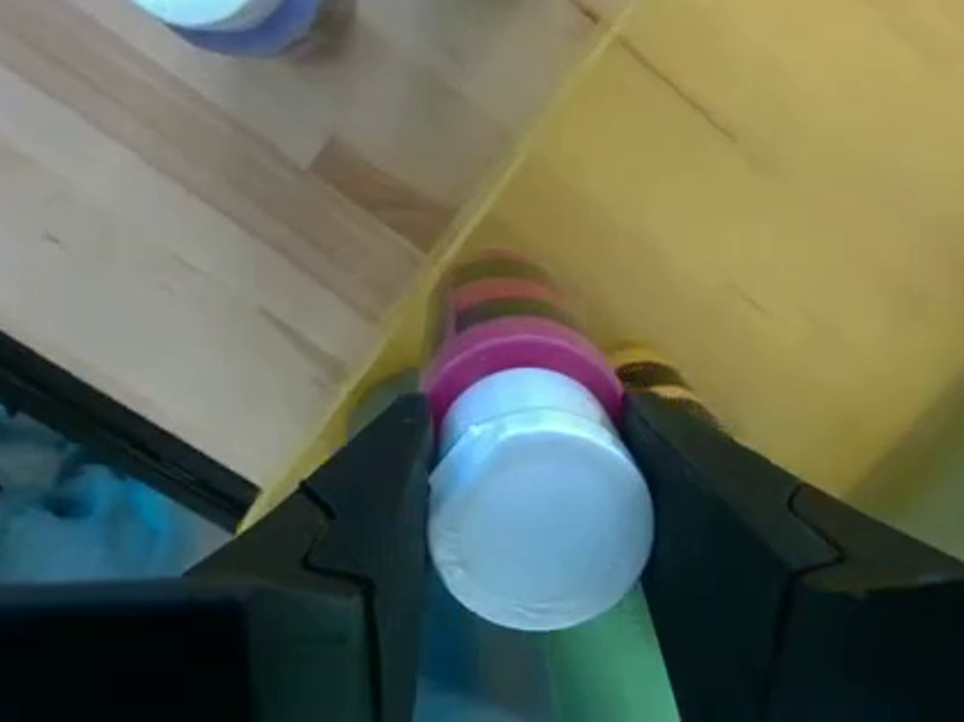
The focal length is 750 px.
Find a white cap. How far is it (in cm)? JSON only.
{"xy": [539, 534], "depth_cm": 8.9}
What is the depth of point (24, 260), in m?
0.224
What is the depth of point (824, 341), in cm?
24.3
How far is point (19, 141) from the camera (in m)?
0.214
